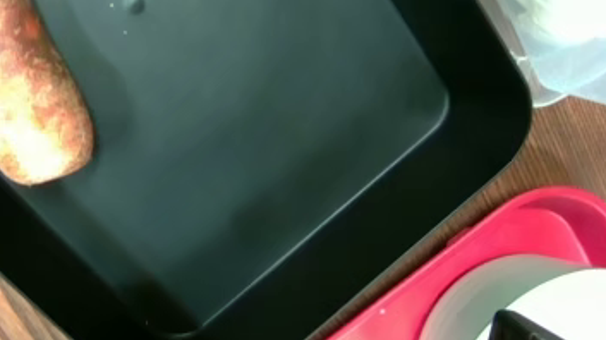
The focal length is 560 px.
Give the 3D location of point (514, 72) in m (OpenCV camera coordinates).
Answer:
(0.078, -0.037, 0.217)

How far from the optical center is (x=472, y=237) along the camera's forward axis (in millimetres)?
277

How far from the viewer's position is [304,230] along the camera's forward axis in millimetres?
250

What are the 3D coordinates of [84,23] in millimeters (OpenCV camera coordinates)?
(-82, -55, 199)

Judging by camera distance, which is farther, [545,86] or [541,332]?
[545,86]

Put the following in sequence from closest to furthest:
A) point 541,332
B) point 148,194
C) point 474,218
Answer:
point 541,332
point 148,194
point 474,218

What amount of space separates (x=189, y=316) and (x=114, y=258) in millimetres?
43

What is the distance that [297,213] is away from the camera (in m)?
0.247

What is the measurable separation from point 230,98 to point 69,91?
6.6cm

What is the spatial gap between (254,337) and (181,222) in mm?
56

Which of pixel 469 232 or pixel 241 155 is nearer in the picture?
pixel 241 155

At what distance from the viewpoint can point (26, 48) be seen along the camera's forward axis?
0.170 meters

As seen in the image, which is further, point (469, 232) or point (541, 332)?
point (469, 232)

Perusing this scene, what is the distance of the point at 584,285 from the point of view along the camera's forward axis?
0.849 feet

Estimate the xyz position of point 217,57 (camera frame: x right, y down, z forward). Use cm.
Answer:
(-3.5, -4.5, 21.9)

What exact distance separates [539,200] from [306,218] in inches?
4.29

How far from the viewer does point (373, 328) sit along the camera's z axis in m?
0.275

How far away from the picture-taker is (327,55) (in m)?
0.233

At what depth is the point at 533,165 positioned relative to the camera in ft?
0.932

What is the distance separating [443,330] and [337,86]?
12.1 centimetres

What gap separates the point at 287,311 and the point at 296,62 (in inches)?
4.01

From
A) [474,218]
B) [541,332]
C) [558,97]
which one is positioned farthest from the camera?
[474,218]

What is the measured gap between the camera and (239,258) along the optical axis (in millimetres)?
244
